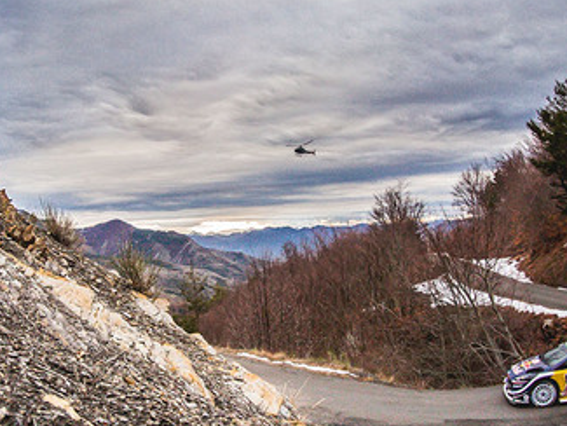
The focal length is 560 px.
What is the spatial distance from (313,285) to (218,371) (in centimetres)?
4241

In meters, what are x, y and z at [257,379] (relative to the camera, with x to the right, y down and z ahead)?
(-0.40, 2.28, 7.58)

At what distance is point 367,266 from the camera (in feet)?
143

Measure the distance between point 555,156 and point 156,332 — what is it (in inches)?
1617

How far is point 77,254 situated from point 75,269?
100cm

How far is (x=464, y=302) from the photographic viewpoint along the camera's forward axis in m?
28.7

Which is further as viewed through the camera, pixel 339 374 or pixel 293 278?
pixel 293 278

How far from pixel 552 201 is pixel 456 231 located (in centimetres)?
2797

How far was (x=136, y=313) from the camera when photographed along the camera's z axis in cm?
738

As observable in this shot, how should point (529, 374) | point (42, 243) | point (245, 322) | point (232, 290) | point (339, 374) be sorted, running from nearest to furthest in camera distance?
point (42, 243), point (529, 374), point (339, 374), point (245, 322), point (232, 290)

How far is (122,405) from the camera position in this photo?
450 centimetres

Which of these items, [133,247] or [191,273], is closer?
[133,247]

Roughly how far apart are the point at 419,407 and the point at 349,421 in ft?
8.66

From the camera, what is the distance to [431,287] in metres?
29.7

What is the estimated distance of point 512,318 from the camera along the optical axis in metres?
29.1

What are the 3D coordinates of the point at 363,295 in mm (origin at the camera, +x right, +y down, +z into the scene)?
(5635, 6253, 42672)

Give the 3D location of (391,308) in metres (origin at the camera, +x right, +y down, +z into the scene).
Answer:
(6.83, 6.35, 38.06)

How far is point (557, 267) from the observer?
43.3 metres

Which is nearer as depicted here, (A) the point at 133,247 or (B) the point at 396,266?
(A) the point at 133,247

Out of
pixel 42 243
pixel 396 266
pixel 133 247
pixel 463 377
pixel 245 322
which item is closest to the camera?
pixel 42 243

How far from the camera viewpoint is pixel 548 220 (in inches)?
1993

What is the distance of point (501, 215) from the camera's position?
5697 cm

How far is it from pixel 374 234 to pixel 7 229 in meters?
35.4
